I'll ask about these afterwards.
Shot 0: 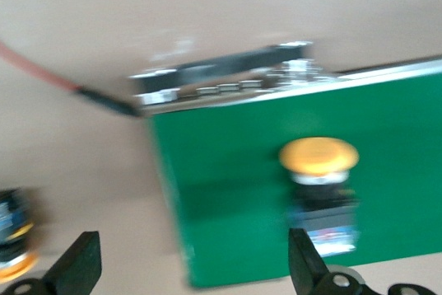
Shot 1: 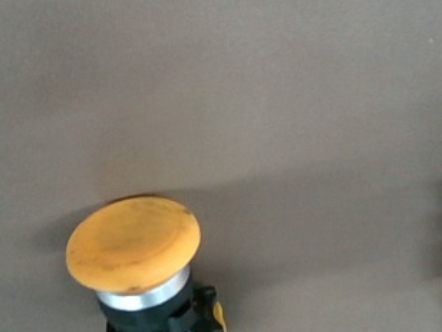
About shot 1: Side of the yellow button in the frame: left.
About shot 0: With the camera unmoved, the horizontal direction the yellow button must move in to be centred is left.
